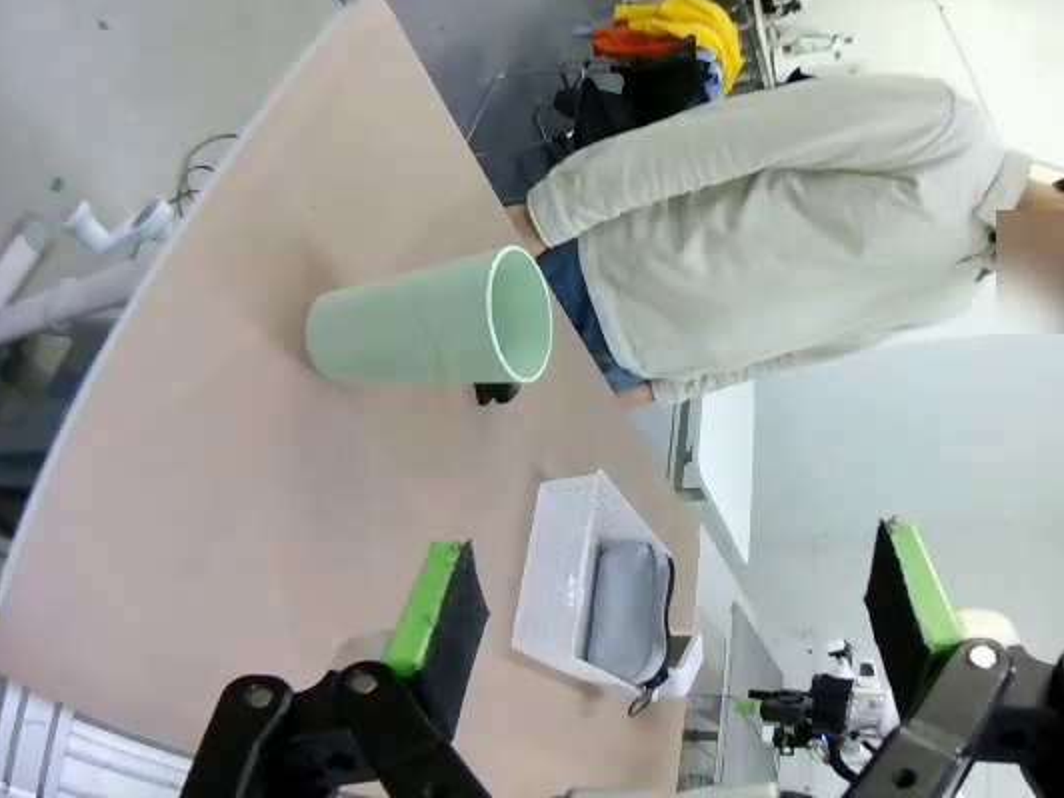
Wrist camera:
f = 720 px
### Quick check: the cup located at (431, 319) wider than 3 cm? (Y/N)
Y

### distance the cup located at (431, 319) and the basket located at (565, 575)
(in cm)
Around 39.4 cm, point to point.

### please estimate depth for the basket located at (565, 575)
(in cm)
Maybe 72.8 cm.

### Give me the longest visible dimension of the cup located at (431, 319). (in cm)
17.3 cm.

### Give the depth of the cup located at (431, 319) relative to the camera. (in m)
Estimated at 0.430 m.

